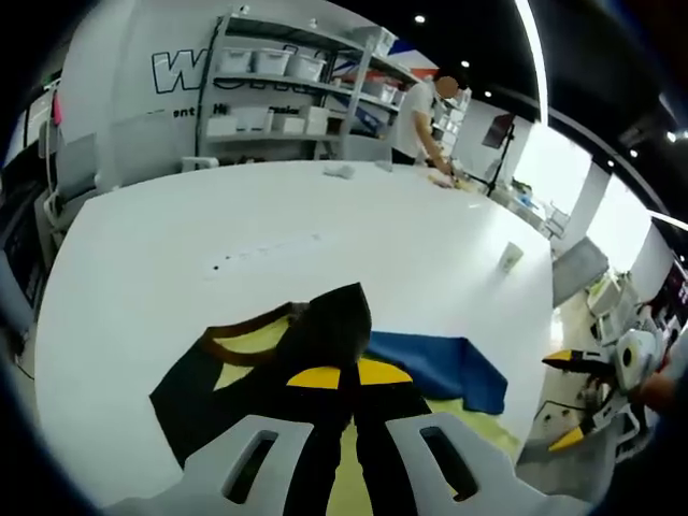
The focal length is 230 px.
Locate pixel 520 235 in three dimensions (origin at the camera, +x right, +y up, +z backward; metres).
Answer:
(0.973, 0.122, -1.020)

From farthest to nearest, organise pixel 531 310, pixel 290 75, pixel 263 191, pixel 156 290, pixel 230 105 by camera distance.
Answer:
pixel 230 105 > pixel 290 75 > pixel 263 191 > pixel 531 310 > pixel 156 290

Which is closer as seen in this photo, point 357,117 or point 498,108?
point 357,117

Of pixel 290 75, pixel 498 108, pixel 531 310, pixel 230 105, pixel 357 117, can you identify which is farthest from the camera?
pixel 498 108

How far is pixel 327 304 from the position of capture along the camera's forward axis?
4.27 inches

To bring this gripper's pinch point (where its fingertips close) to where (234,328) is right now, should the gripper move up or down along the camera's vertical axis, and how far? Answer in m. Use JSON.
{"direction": "down", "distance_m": 0.043}

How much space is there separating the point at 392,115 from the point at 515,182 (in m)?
2.372

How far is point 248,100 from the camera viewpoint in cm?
186.3

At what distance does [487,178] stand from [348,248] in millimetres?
1939

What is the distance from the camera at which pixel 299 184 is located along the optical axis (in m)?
0.750

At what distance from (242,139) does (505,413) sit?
2184mm

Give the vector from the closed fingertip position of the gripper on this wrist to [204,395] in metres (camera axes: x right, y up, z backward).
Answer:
(-0.163, -0.108, -0.065)

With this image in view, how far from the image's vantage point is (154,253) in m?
0.336

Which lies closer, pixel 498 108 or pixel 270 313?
pixel 270 313

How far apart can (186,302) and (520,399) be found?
588 mm

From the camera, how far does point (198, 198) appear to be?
21.12 inches

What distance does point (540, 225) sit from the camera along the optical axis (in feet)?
7.705

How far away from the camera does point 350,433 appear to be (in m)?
0.204

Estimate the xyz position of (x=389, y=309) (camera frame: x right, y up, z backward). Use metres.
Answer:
(0.071, -0.089, -0.386)

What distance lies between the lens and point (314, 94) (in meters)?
2.318

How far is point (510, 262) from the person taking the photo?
598mm

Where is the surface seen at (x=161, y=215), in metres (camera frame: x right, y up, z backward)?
(-0.478, 0.108, -0.434)

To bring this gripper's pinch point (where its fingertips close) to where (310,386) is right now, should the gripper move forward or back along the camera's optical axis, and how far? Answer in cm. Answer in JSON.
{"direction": "back", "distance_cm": 4.4}

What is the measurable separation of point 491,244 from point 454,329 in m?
0.557

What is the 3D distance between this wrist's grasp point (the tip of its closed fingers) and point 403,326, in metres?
0.262

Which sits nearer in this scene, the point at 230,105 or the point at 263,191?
the point at 263,191

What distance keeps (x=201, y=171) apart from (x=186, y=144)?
1.676m
